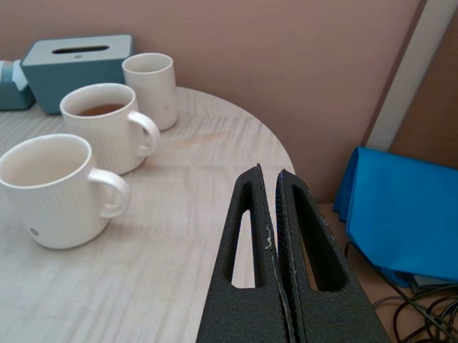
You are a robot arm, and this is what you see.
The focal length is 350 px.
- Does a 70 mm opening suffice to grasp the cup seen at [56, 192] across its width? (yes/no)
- No.
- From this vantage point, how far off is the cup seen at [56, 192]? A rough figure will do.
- 343 mm.
